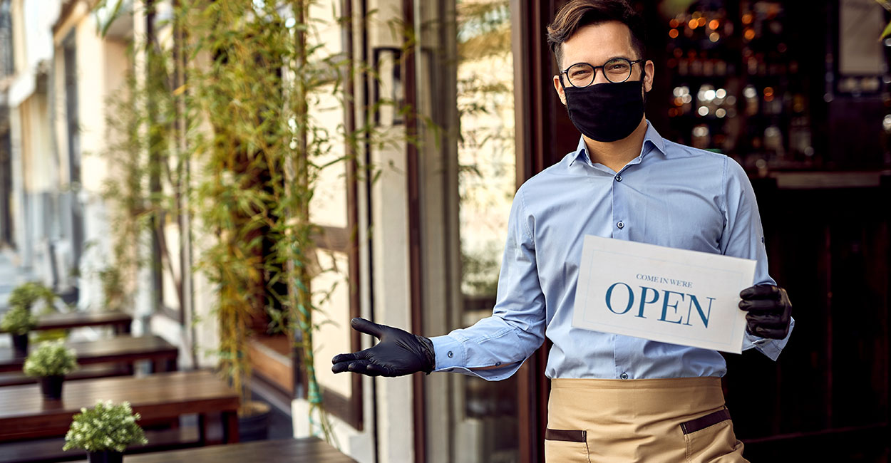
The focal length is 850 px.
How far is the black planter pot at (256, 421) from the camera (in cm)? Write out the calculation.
Edge pixels: (254, 400), (254, 441)
Actual span ≈ 24.1 cm
Apparent span = 441 - 400 = 41 px
Distance from the camera = focal length * actual span / apparent span = 850 * 24.1 / 41 = 499.6 cm
